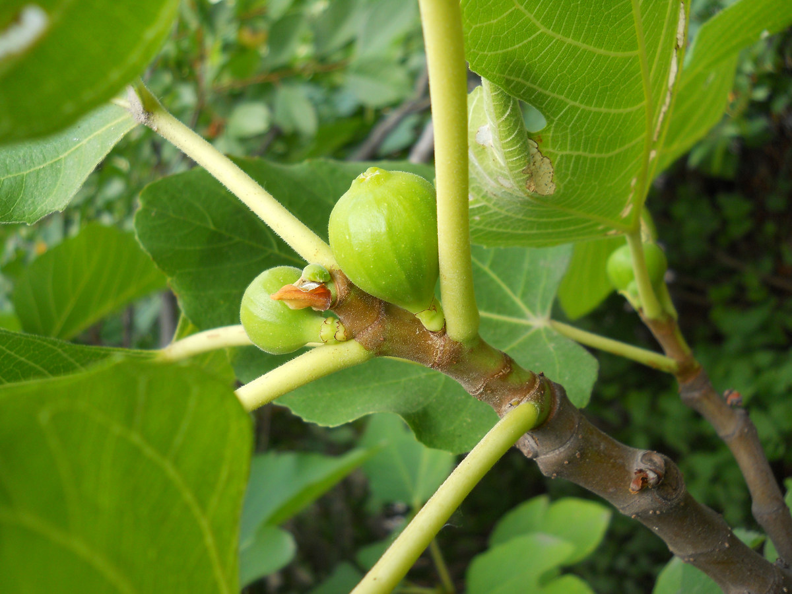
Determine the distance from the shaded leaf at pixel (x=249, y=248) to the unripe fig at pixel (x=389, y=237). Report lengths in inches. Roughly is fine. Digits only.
4
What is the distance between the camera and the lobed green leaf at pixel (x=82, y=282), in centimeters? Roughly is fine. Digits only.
35
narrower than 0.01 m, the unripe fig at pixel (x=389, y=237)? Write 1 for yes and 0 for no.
0
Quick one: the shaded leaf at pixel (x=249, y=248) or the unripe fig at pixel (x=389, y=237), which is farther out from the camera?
shaded leaf
